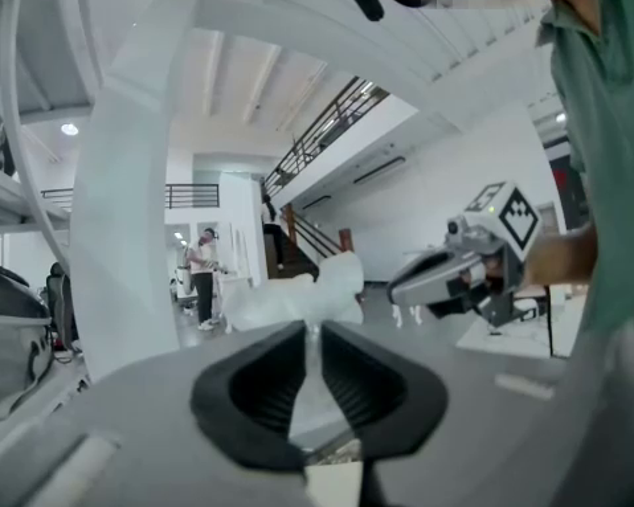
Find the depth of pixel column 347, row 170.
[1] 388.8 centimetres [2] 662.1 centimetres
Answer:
[1]
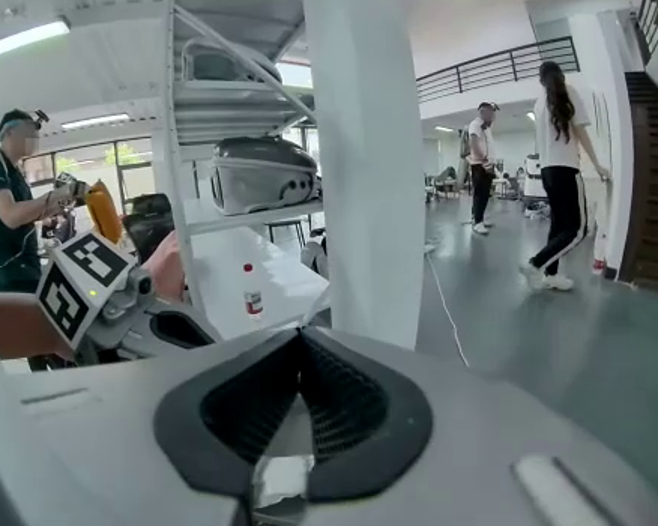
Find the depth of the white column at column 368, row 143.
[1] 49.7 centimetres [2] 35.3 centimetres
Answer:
[1]
